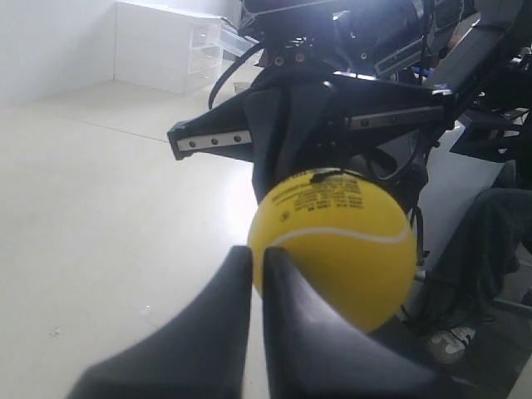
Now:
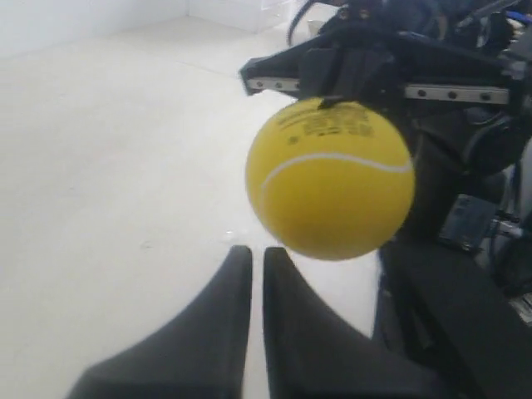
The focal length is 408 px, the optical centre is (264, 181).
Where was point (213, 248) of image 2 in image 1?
[130, 326]
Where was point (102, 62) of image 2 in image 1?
[19, 130]
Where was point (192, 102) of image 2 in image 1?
[115, 168]
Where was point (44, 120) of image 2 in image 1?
out of view
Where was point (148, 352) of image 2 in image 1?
on the gripper
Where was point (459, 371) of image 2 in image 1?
out of view
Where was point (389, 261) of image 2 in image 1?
hidden
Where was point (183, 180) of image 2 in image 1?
[101, 253]
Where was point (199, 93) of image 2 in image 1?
[124, 158]
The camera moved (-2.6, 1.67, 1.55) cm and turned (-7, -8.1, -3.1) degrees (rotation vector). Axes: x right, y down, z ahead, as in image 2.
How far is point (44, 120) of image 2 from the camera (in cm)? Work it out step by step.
Match in image 1: out of view, so can't triangulate
Estimated depth: about 59.2 cm
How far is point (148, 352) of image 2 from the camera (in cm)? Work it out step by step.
Match in image 1: it moves with the camera, so can't triangulate
Estimated depth: about 6.2 cm
